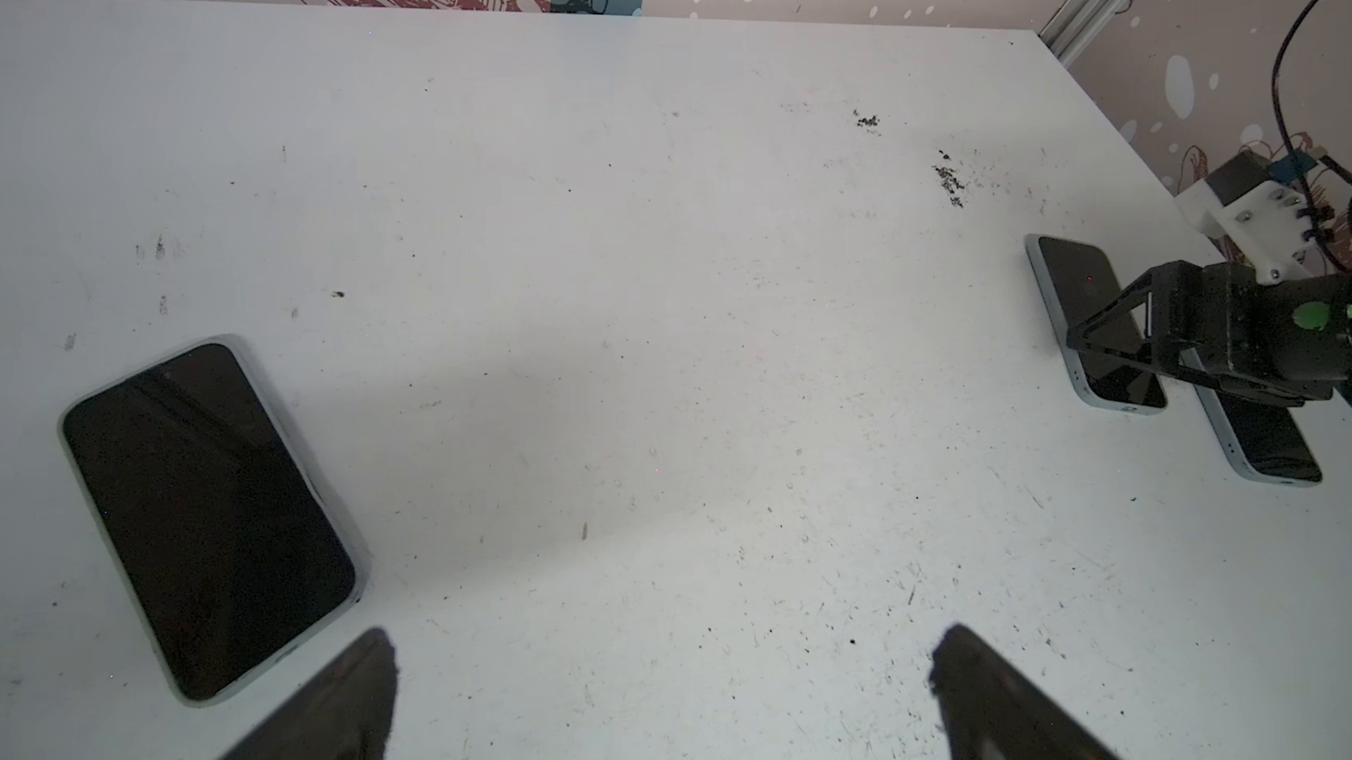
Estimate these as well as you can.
the phone at (239, 567) max extent:
146 millimetres
the phone at (239, 567) observed depth:
238 millimetres
